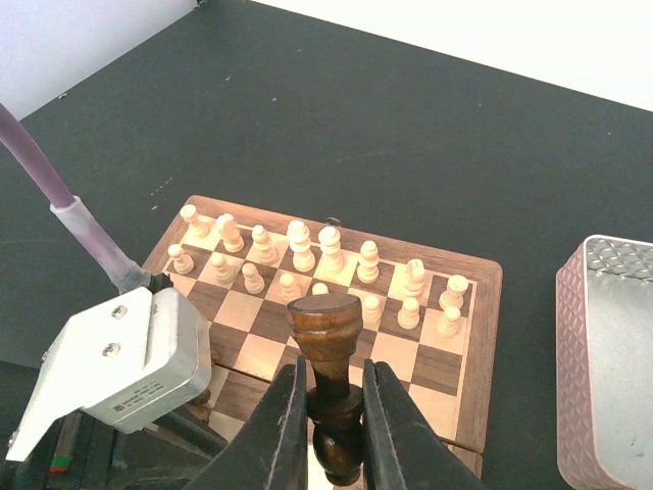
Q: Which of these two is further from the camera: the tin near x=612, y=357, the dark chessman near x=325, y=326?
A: The tin.
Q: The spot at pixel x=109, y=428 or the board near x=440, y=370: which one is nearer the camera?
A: The spot at pixel x=109, y=428.
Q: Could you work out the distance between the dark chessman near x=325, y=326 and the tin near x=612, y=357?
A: ~30.5 centimeters.
